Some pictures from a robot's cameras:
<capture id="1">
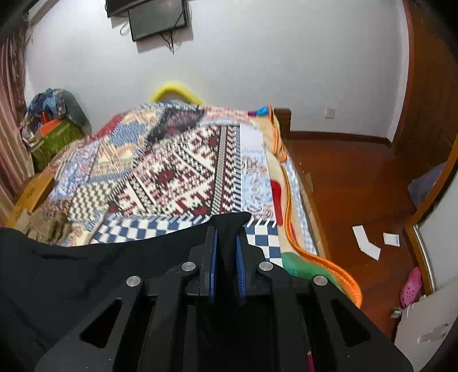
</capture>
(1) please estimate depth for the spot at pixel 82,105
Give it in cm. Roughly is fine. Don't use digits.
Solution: one hundred seventeen centimetres
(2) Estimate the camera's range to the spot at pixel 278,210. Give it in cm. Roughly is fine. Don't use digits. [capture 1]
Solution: twenty-six centimetres
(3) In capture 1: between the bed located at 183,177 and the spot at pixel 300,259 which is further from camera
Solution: the bed located at 183,177
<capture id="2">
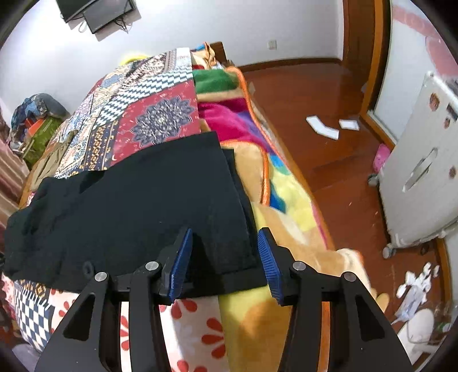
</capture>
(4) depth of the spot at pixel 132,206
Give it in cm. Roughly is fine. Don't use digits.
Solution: sixteen centimetres
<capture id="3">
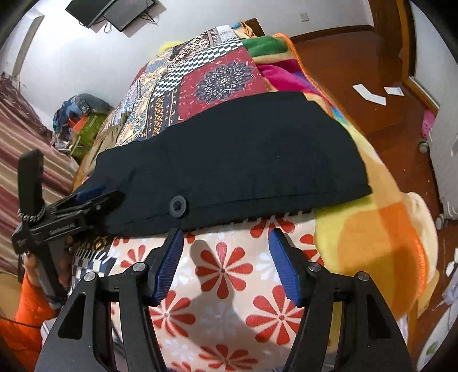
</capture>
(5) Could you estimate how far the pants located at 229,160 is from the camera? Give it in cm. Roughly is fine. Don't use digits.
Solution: fifteen centimetres
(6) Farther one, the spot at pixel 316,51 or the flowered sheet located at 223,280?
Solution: the spot at pixel 316,51
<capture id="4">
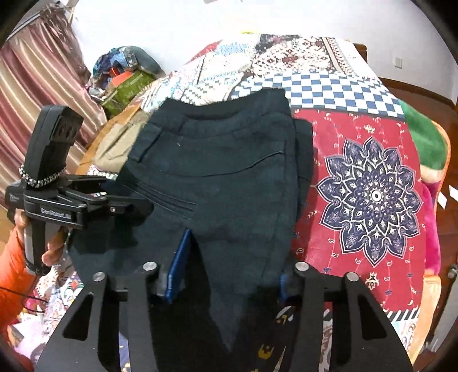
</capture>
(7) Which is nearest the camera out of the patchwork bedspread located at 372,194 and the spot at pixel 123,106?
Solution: the patchwork bedspread located at 372,194
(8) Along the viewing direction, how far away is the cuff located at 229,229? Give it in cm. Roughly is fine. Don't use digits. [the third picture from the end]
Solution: thirteen centimetres
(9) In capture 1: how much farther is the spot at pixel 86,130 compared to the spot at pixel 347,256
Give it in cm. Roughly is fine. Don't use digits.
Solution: sixty-eight centimetres
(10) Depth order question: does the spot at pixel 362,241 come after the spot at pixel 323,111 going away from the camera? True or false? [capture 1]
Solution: false
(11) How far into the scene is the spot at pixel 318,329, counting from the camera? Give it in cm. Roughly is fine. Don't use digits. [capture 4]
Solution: four centimetres
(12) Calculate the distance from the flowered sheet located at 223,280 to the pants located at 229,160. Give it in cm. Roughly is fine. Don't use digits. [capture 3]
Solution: nine centimetres
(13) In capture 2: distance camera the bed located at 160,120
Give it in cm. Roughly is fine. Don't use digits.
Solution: twenty-eight centimetres
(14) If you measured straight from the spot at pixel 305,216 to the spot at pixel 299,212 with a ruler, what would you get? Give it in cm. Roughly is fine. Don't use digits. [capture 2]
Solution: one centimetre
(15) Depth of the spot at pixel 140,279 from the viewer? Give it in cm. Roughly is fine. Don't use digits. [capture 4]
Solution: six centimetres
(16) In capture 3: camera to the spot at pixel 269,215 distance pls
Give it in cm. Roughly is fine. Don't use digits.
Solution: twelve centimetres
